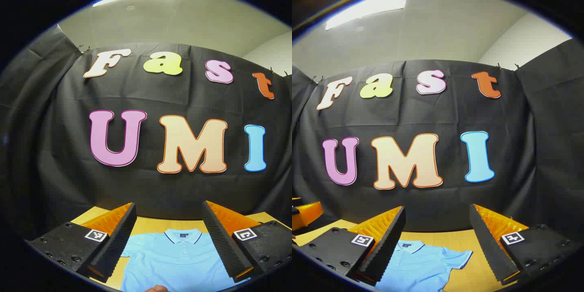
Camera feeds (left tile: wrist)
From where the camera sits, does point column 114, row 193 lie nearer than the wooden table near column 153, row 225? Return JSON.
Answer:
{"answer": false}
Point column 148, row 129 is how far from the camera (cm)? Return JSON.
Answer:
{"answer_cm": 60.7}
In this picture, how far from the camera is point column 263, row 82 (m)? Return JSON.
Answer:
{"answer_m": 0.517}
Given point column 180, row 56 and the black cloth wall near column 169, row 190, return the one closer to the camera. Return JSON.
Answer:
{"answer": "black cloth wall near column 169, row 190"}
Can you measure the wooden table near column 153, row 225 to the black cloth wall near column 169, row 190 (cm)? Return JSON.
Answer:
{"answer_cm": 22.3}
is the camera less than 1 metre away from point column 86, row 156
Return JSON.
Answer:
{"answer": true}
